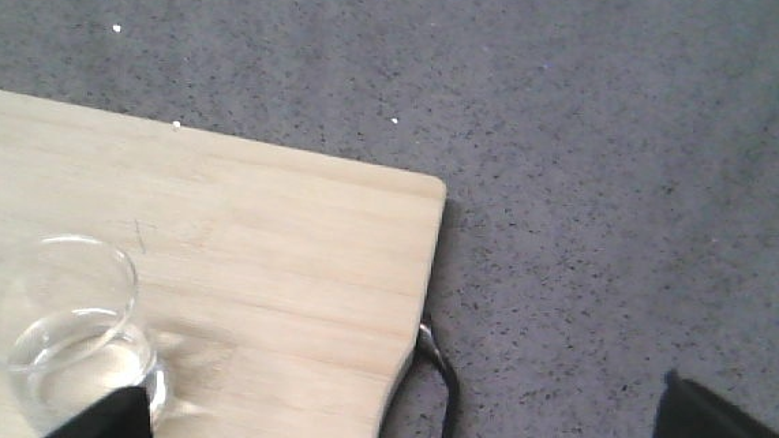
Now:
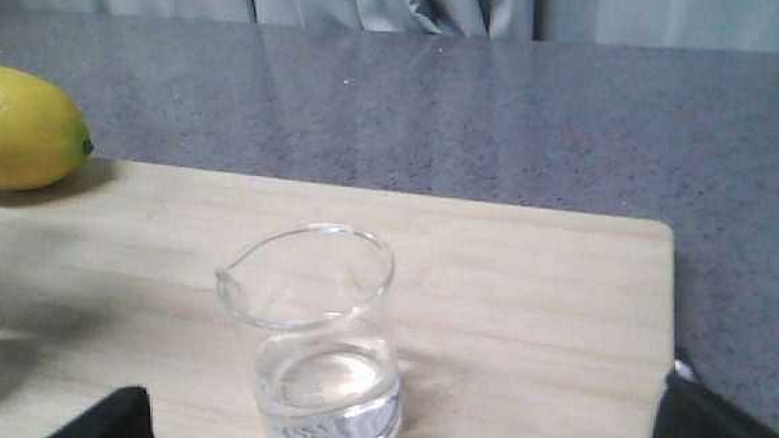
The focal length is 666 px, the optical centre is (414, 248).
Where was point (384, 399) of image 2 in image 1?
hidden
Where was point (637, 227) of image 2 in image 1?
[416, 182]
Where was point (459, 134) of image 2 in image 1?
[268, 40]
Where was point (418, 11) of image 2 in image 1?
out of view
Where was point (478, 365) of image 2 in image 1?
[246, 338]
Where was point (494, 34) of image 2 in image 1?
out of view
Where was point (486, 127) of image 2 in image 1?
[298, 33]
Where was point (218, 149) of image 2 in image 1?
out of view
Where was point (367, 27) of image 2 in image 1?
out of view
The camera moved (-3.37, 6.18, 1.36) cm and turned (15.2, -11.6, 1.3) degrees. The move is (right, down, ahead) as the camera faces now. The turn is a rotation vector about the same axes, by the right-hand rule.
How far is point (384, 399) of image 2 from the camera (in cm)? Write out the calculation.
In image 1: hidden, so can't triangulate
Depth by eye ≈ 19.7 cm
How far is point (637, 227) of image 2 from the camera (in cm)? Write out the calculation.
In image 1: (416, 182)
Lens distortion: small
Corrected for the turn = (416, 182) rotated by (-15.2, 11.6, -1.3) degrees = (555, 359)
Disparity in y = 359 − 227 = 132 px
Pixels from centre = 359 − 248 = 111 px
Depth = (focal length × move down − pixels from centre × move ahead) ÷ disparity = (666 × 6.18 − 111 × 1.36) ÷ 132 = (4115.88 − 150.96) ÷ 132 = 3964.92 ÷ 132 = 30.0 cm
